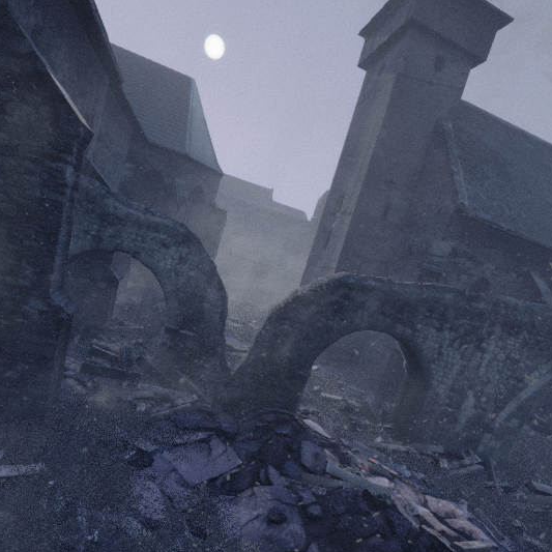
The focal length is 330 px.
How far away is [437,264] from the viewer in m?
11.4

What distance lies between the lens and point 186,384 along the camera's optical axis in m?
7.85

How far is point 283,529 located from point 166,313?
9555 millimetres

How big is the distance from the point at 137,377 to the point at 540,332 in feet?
32.4

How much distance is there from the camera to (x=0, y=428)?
193 inches

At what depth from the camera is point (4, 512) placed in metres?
3.51

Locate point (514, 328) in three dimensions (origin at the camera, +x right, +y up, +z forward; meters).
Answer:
(5.82, -1.33, 8.38)

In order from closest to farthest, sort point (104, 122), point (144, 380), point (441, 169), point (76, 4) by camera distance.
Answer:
point (76, 4)
point (144, 380)
point (104, 122)
point (441, 169)

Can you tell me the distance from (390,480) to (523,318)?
5.15 metres

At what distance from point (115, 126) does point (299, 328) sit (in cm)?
998

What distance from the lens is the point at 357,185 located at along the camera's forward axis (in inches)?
558

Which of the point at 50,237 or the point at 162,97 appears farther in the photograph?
the point at 162,97

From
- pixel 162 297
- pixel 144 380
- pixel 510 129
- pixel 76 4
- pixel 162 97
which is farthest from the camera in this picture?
pixel 162 97

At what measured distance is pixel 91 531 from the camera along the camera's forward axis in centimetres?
365

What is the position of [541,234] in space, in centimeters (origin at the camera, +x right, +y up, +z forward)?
(1018, 153, 1346)

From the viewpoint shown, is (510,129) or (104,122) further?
(510,129)

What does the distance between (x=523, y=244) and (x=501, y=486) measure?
9.21 m

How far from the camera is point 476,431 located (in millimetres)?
8631

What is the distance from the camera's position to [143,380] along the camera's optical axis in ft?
25.0

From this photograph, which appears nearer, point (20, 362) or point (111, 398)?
point (20, 362)

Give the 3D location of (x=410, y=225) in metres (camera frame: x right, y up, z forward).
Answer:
(5.52, 2.03, 14.17)

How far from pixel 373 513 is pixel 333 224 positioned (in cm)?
1203

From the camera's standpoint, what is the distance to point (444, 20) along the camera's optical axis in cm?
1369
